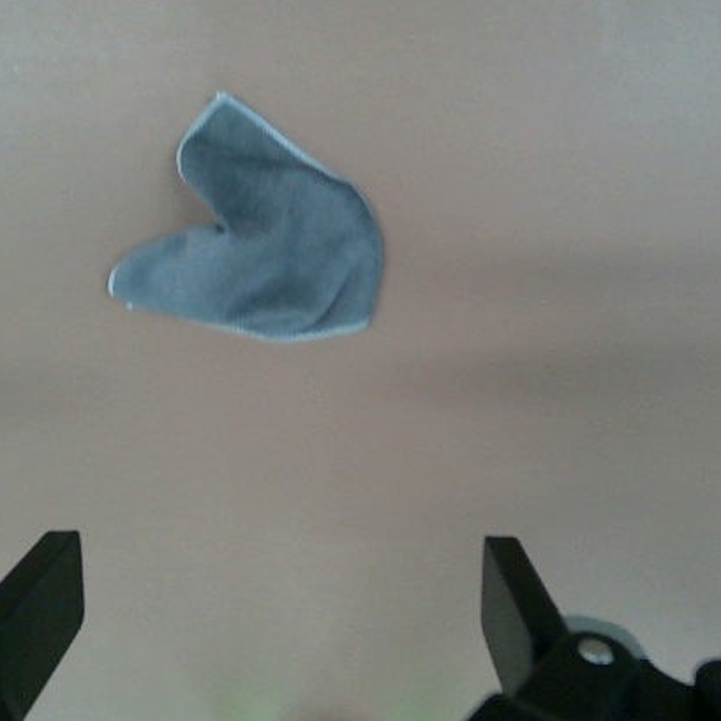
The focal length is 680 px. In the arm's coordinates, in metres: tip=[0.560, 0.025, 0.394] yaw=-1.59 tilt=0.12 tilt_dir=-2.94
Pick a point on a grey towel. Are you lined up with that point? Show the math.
Grey towel: at (284, 270)
Spot straight below the gripper: (302, 265)
Gap right in the picture ≈ -0.014 m
Gap up in the picture ≈ -0.003 m
Picture right, in the arm's axes = (cos(yaw), sin(yaw)) = (cos(-1.59), sin(-1.59)) = (-0.019, -1.000)
Picture up, in the arm's axes = (-sin(yaw), cos(yaw)) = (1.000, -0.019)
Move = gap right * picture right + gap up * picture up = -0.014 * (-0.019, -1.000) + (-0.003) * (1.000, -0.019) = (-0.003, 0.014) m
Target = tip + move = (0.560, 0.025) + (-0.003, 0.014) = (0.557, 0.039) m
Distance to move = sqrt((-0.003)^2 + 0.014^2) = 0.014 m
Lined up (within 0.02 m)? 0.014 < 0.02, so yes
